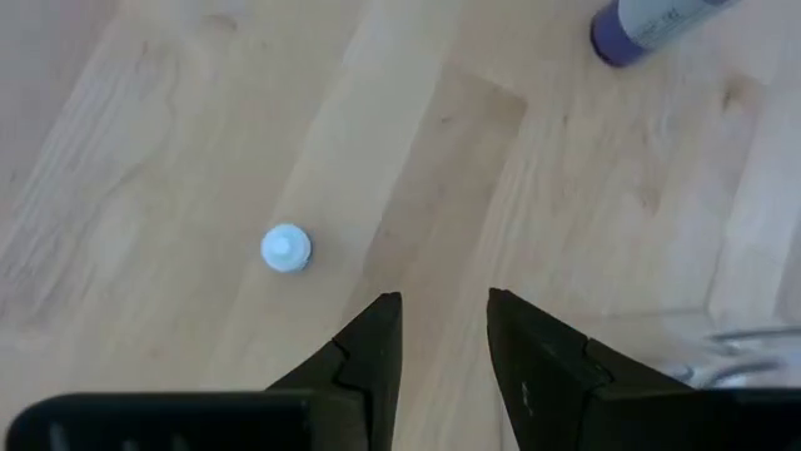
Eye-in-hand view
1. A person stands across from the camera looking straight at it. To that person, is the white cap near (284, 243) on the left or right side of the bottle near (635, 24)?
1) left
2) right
2) right
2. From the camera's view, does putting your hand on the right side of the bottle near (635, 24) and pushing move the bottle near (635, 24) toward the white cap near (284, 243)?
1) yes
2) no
1) yes
